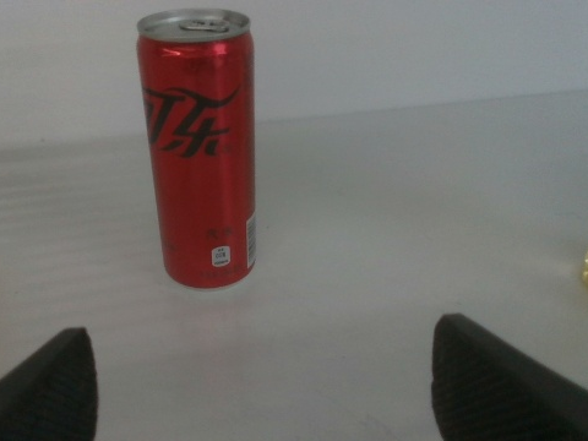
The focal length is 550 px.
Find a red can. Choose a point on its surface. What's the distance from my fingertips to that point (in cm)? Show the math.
Where the fingertips would meet: pixel (266, 365), depth ≈ 11.9 cm
Red can: pixel (195, 47), depth ≈ 24.3 cm
Forward = object depth − fingertip depth = 24.3 − 11.9 = 12.4 cm
Right of the fingertips ≈ -2.7 cm
Down from the fingertips ≈ -10.7 cm
Distance = √(forward² + right² + down²) = √(12.4² + (-2.7)² + (-10.7)²) = 16.6 cm
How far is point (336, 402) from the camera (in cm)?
25.9
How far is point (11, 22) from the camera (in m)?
0.442
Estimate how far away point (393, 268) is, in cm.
35.0
